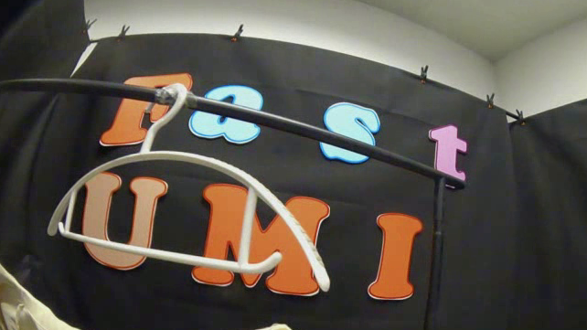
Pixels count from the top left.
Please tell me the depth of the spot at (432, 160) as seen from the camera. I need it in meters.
Around 0.993 m.
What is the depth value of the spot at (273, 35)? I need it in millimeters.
Approximately 1657 mm.
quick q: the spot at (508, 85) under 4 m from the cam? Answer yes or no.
yes
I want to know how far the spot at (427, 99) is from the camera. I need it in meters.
Somewhere near 1.094 m.
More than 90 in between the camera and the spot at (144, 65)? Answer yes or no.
no
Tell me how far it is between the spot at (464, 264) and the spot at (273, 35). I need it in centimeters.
About 171.4 cm apart.
